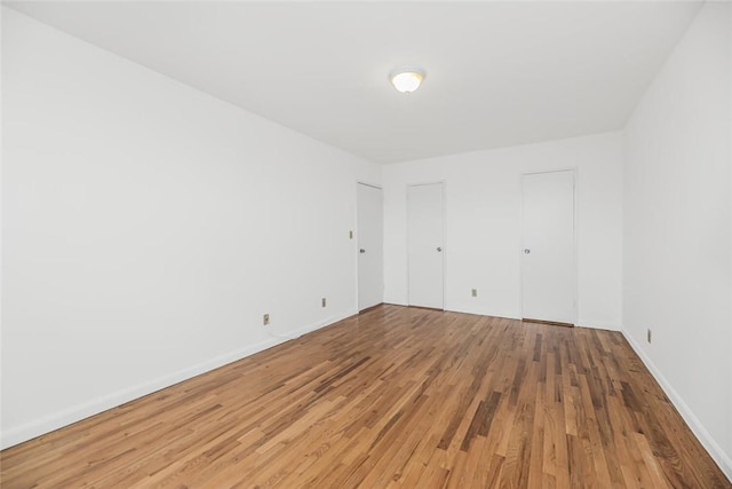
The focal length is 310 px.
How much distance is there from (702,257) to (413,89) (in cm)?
213

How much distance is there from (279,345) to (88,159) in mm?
2329

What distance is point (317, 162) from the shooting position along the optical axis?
405cm

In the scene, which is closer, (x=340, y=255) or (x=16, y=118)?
(x=16, y=118)

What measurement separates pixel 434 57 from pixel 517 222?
2910 millimetres

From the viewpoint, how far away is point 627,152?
355cm

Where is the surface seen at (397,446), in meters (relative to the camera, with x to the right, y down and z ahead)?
(0.18, 1.14, 1.75)

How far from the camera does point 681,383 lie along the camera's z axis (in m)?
2.04

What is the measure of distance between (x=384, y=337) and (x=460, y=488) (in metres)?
2.21

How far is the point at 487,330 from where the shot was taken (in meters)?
3.88

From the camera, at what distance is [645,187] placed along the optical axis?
2852mm

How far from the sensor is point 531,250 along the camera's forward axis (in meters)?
4.27

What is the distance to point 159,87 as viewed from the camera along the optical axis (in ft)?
7.90

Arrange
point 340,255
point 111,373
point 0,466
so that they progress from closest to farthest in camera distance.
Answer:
point 0,466, point 111,373, point 340,255

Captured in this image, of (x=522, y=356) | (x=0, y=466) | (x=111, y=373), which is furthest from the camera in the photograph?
(x=522, y=356)

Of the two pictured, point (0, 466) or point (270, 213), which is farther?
point (270, 213)

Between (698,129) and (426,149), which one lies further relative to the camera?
(426,149)

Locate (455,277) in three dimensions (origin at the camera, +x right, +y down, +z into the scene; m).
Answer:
(1.41, 0.52, 4.83)

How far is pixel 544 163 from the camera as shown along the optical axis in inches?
165

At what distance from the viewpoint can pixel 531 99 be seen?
2855 millimetres

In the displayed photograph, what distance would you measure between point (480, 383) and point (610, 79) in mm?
2697

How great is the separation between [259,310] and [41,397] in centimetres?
162

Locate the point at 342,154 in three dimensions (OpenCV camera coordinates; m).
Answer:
(-0.34, -1.32, 4.52)
